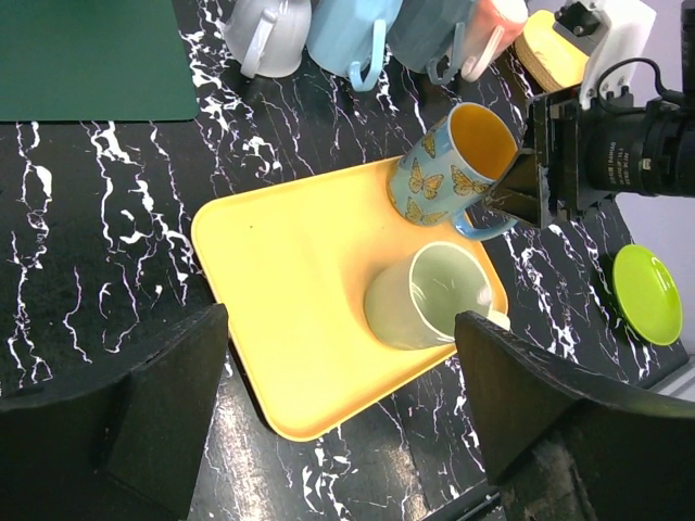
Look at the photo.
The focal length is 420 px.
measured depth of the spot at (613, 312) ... 59 centimeters
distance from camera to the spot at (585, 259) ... 60 centimeters
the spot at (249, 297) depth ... 37 centimeters
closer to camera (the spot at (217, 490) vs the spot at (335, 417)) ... the spot at (217, 490)
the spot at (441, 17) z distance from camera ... 49 centimeters
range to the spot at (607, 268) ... 62 centimeters
